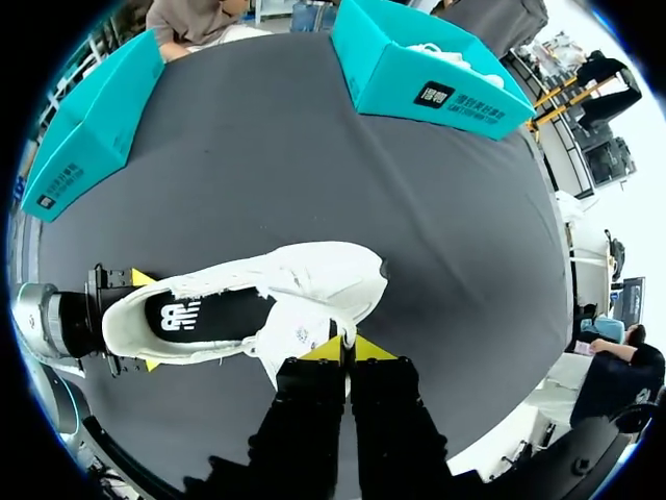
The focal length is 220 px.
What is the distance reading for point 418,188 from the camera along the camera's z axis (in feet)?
0.978

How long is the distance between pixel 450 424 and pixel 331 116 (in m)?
0.542

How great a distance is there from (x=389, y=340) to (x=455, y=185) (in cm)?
26.1

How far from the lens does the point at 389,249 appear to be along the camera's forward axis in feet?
0.901

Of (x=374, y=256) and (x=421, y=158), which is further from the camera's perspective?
(x=421, y=158)

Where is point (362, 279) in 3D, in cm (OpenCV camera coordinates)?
(1.1, 1.9, 18.3)

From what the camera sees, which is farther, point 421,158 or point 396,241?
point 421,158

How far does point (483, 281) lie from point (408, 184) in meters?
0.199

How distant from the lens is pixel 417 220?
291 mm

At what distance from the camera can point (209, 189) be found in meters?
0.227

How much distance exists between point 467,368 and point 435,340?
3.83 inches

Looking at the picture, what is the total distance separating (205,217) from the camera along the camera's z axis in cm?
22.3

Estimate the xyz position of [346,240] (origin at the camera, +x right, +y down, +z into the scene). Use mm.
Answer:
(-4, -19, 262)

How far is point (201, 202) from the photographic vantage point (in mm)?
222

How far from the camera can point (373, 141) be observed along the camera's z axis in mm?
289

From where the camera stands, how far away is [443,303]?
0.940 ft

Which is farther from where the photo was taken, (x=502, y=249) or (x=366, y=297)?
(x=502, y=249)
